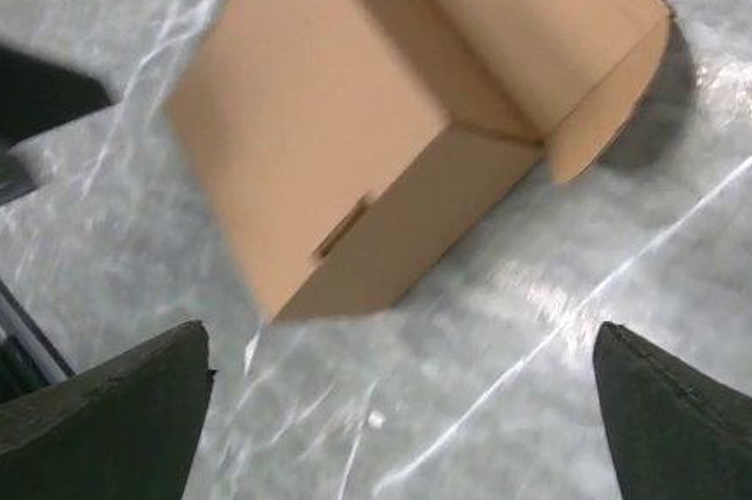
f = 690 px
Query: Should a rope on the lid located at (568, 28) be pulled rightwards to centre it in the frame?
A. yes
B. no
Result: B
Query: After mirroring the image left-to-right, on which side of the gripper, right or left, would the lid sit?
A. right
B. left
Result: B
